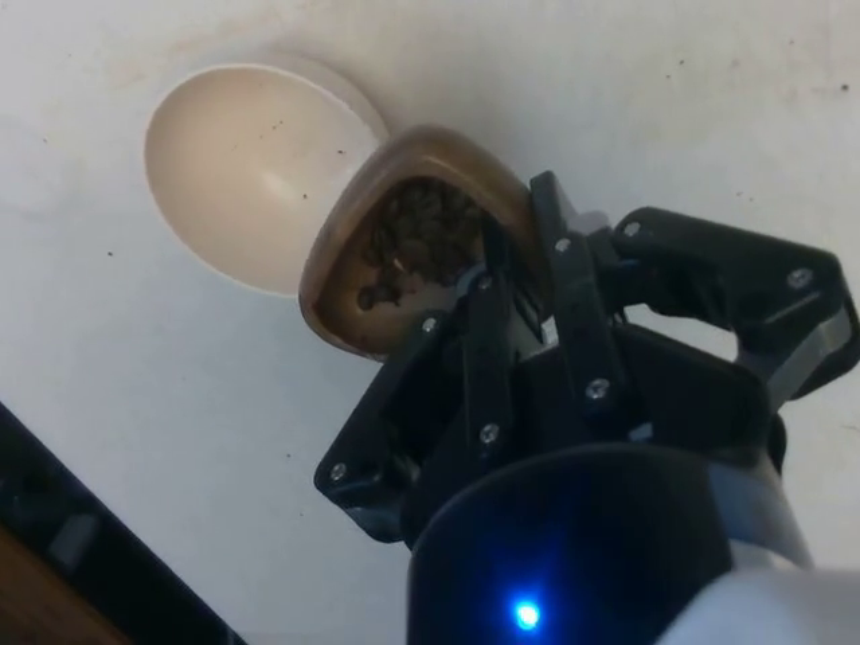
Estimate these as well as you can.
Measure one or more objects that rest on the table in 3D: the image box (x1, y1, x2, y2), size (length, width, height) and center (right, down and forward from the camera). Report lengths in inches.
- white bowl: [145, 58, 386, 296]; [4.6, 3.5, 2.2]; [-3.1, -3.2, 15.2] in

